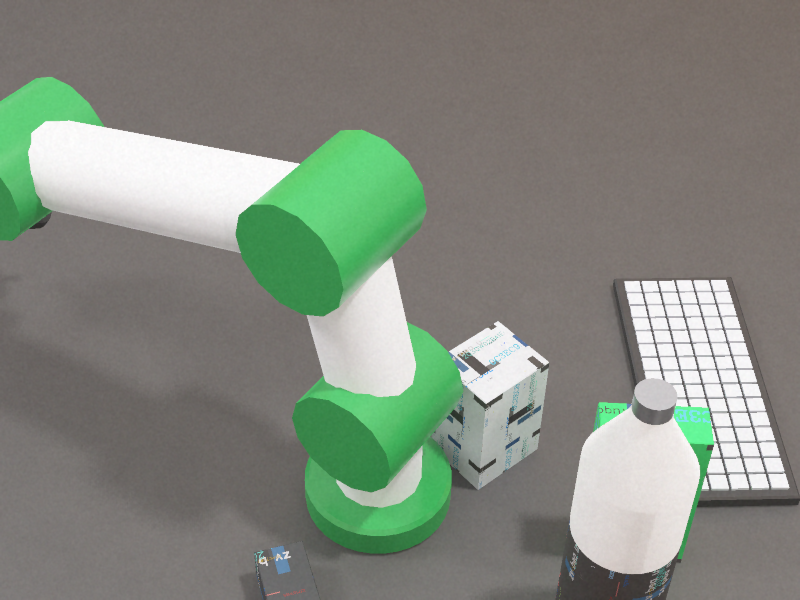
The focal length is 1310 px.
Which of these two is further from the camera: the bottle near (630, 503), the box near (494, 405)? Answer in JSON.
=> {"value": "box"}
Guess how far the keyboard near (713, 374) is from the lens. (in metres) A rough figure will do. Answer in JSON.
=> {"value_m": 1.3}
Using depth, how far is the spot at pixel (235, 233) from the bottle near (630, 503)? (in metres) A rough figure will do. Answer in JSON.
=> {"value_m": 0.4}
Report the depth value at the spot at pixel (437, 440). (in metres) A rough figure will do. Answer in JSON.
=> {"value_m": 1.3}
